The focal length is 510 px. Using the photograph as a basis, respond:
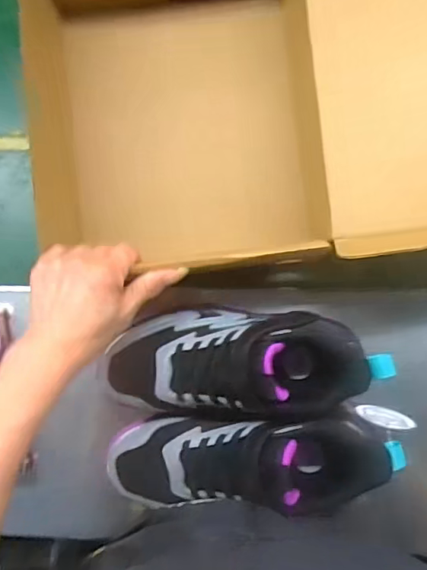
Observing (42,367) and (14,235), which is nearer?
(42,367)

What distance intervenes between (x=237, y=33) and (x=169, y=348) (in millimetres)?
331

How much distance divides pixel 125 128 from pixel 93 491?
365mm

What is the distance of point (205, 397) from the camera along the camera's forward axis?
40.2cm

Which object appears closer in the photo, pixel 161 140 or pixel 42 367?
pixel 42 367

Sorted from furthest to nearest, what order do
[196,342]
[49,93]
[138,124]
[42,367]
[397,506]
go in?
[397,506] > [138,124] > [49,93] > [196,342] > [42,367]

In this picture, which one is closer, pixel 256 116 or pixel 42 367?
pixel 42 367

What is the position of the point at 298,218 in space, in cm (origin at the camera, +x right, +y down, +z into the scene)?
(8.8, -6.9, 53.3)

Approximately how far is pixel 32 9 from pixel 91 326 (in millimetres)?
283

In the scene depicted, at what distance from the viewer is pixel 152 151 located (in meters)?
0.52

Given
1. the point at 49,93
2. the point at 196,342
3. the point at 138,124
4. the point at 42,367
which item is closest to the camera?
the point at 42,367

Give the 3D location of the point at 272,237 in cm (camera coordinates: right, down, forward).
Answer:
(6.1, -4.9, 53.3)

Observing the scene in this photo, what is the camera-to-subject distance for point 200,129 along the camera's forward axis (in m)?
0.53

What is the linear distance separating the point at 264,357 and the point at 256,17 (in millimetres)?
366

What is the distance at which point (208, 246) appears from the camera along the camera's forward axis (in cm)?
52.6

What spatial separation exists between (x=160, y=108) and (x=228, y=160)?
0.09 m

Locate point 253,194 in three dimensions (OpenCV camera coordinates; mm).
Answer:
(41, -94, 538)

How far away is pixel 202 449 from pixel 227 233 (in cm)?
22.6

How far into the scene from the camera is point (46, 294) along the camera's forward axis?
1.256ft

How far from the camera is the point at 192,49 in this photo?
528 mm

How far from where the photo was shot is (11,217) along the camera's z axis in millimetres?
545

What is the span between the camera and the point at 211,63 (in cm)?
52.9

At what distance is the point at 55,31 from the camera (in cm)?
48.4
